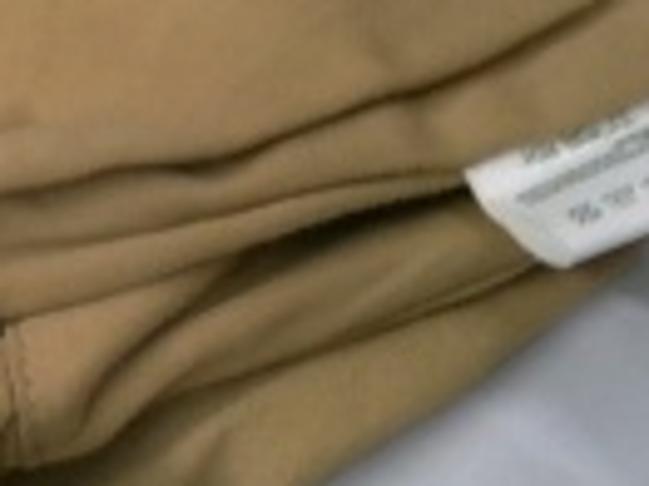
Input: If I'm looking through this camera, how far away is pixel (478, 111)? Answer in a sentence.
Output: Its depth is about 123mm.
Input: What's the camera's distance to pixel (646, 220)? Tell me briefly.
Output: 114mm or so.
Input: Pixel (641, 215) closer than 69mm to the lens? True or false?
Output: false
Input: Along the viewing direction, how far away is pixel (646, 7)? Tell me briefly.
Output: Roughly 131mm from the viewpoint.
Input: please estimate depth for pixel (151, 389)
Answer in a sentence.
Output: The camera is 117mm from pixel (151, 389).
